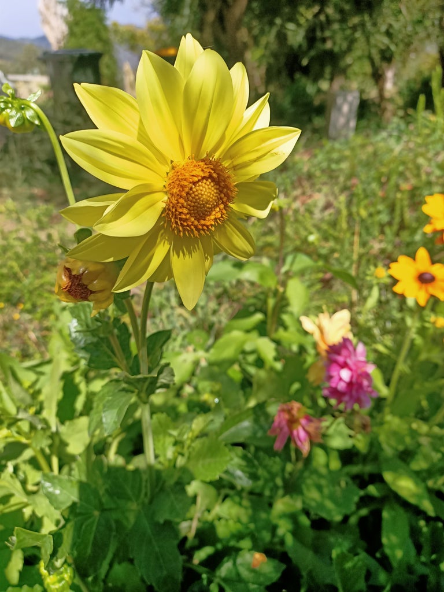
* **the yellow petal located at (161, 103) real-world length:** 4 centimetres
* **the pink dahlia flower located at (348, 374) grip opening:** 5 centimetres
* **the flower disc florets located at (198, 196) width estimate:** 3 centimetres
